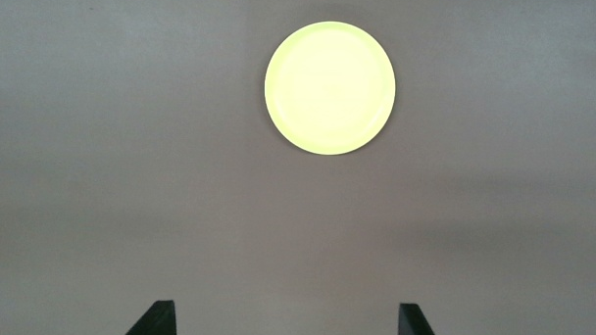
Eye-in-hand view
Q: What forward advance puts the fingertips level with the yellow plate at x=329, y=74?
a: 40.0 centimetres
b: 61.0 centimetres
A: a
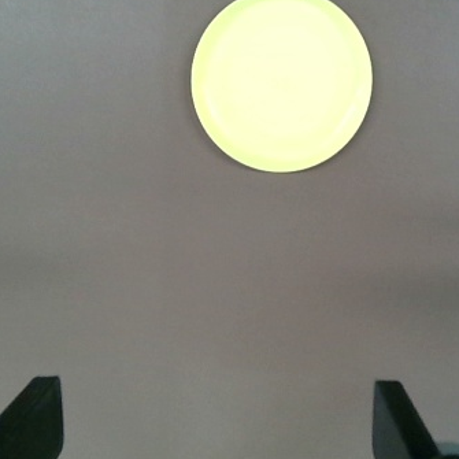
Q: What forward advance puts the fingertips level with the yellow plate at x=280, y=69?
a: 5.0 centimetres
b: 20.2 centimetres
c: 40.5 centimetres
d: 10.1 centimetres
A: c
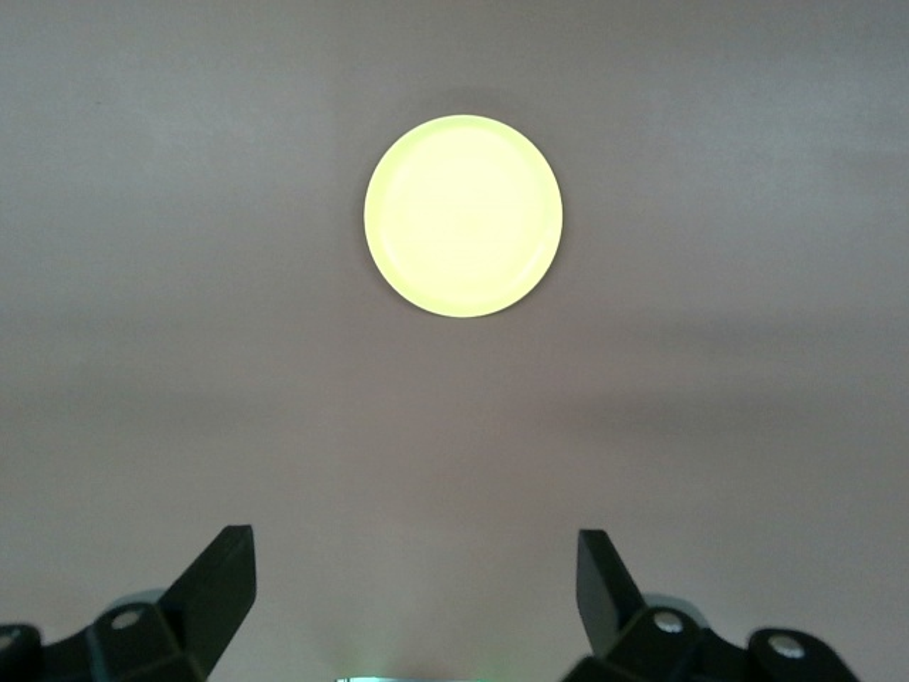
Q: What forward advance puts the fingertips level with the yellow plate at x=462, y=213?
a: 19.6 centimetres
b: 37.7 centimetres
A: b
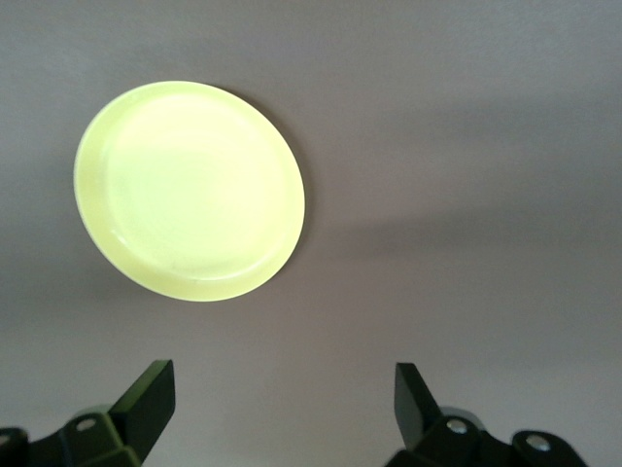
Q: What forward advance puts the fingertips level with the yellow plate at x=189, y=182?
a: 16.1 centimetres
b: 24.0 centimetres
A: a
